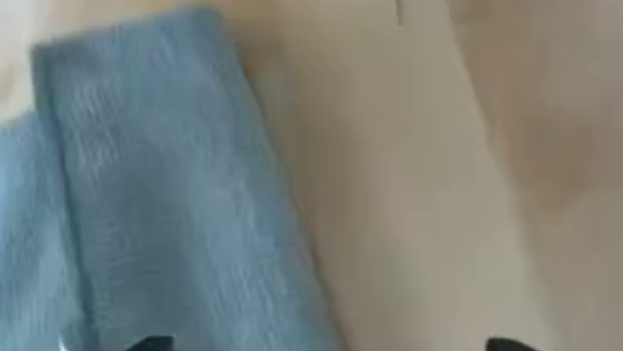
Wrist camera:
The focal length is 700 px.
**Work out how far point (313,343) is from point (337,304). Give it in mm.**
10 mm.

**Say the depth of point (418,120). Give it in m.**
0.167 m.

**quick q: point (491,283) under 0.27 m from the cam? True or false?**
True.

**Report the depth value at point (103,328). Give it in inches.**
6.1 in.

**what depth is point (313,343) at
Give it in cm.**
14.7 cm.

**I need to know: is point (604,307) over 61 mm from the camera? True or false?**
True.

